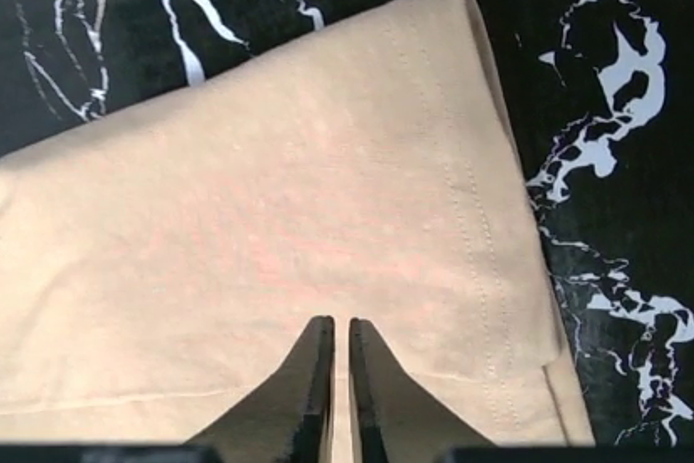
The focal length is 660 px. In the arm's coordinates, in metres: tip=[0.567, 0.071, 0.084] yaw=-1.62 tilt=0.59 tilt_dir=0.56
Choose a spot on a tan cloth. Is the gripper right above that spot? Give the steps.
Tan cloth: pixel (118, 277)
Spot straight below the gripper: (417, 232)
Gap right in the picture ≈ -0.123 m
Gap up in the picture ≈ -0.036 m
Picture right, in the arm's axes = (cos(yaw), sin(yaw)) = (cos(-1.62), sin(-1.62)) = (-0.049, -0.999)
Picture up, in the arm's axes = (-sin(yaw), cos(yaw)) = (0.999, -0.049)
Move = gap right × picture right + gap up × picture up = -0.123 × (-0.049, -0.999) + (-0.036) × (0.999, -0.049) = (-0.030, 0.125) m
Goal = tip + move = (0.567, 0.071) + (-0.030, 0.125) = (0.537, 0.196) m
Length of the move = √((-0.030)² + 0.125²) = 0.129 m
Lined up (within 0.02 m)? 0.129 ≥ 0.02, so no
